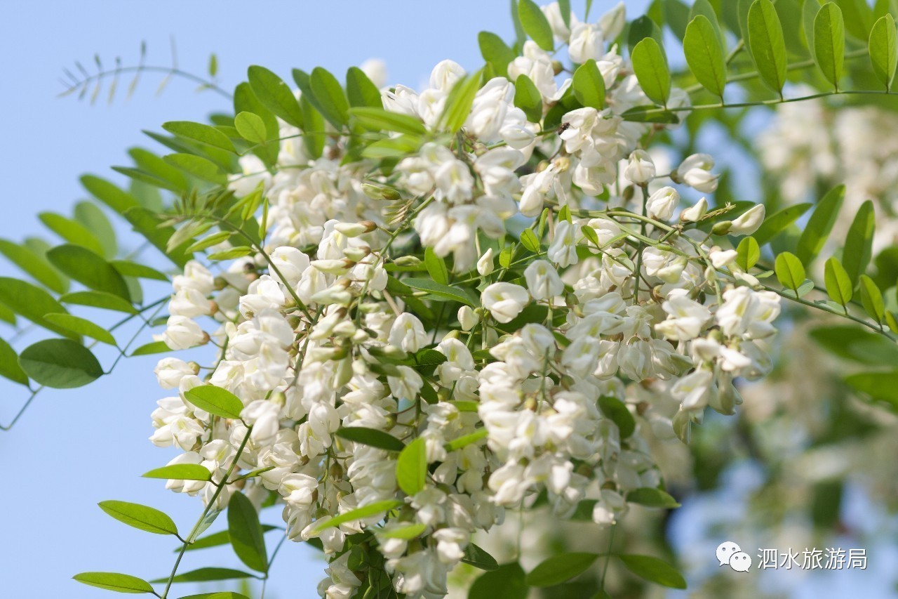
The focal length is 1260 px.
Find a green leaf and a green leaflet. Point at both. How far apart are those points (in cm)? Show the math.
Green leaf: pixel (208, 575), depth ≈ 46.9 cm
Green leaflet: pixel (859, 243), depth ≈ 48.3 cm
Difference in the image plane ≈ 27.8 cm
Depth difference = 48.3 − 46.9 = 1.4 cm
Total distance = √(difference in the image plane² + depth difference²) = √(27.8² + 1.4²) = 27.8 cm
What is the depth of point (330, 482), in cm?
41.8
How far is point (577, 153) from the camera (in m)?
0.448
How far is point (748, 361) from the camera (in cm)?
37.1
